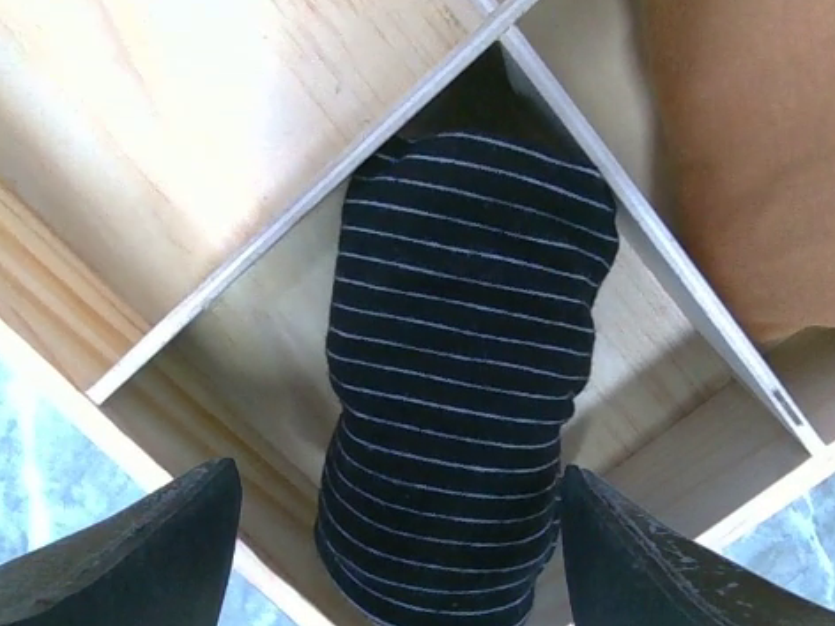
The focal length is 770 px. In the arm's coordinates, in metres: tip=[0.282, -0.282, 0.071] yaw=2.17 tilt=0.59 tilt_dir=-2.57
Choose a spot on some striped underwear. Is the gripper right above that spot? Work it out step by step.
Striped underwear: at (476, 243)
Spot straight below the gripper: (398, 480)
Error right in the picture ~ 0.014 m
Error up in the picture ~ 0.045 m
Picture right, in the arm's axes = (cos(yaw), sin(yaw)) = (cos(2.17), sin(2.17)) = (-0.564, 0.826)
Picture up, in the arm's axes = (-sin(yaw), cos(yaw)) = (-0.826, -0.564)
Move = error right * picture right + error up * picture up = 0.014 * (-0.564, 0.826) + 0.045 * (-0.826, -0.564) = (-0.045, -0.014) m
Target = tip + move = (0.282, -0.282) + (-0.045, -0.014) = (0.237, -0.296) m
Distance to move = sqrt((-0.045)**2 + (-0.014)**2) = 0.047 m
Lined up (within 0.02 m)? 0.047 >= 0.02, so no
